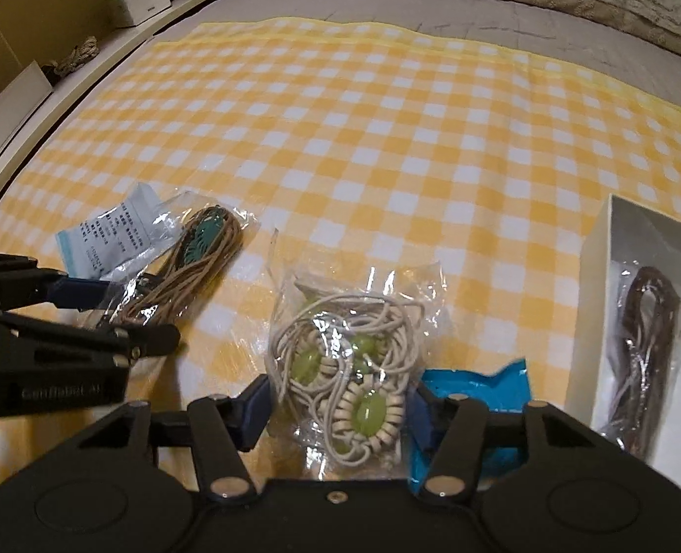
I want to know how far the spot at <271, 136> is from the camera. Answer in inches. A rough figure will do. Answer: I'd say 11 inches.
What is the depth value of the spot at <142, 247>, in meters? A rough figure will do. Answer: The depth is 0.22 meters.
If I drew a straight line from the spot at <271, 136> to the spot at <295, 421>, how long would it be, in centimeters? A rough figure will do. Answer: That's roughly 24 centimeters.
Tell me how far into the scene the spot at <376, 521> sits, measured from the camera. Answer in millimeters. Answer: The depth is 47 millimeters.
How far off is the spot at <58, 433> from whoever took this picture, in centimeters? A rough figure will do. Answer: I'd estimate 16 centimeters.
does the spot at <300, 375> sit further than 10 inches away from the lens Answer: no
